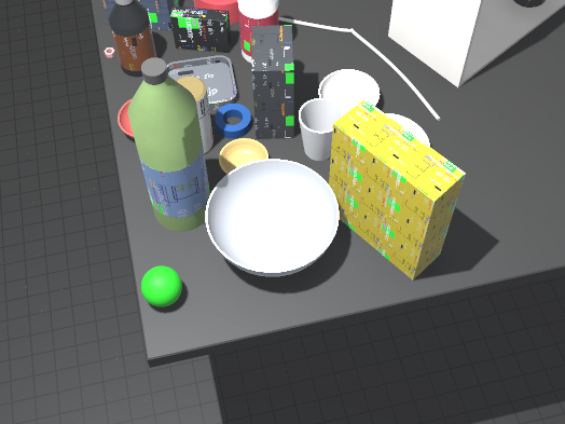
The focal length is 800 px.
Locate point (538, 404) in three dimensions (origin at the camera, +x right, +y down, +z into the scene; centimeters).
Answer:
(53.8, 40.3, 170.3)

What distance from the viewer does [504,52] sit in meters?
1.374

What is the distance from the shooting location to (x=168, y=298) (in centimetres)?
108.8

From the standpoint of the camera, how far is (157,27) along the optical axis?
140.7 centimetres

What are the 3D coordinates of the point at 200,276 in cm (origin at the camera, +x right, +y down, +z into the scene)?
(-11.9, 9.3, 114.8)

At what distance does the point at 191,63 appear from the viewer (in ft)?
4.437

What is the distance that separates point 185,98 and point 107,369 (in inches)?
36.72

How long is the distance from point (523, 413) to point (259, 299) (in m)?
0.832

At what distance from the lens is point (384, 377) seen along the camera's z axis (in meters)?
1.736

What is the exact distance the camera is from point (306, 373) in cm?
174.1

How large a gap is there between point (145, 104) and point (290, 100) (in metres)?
0.291

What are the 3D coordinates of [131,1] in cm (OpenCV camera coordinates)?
(-23.7, -32.9, 123.8)

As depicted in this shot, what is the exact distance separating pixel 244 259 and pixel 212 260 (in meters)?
0.048

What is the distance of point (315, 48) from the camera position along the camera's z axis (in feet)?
4.541

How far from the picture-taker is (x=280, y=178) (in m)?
1.189

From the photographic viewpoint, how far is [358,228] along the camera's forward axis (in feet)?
3.833

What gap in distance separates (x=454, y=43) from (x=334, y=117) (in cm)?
23.4
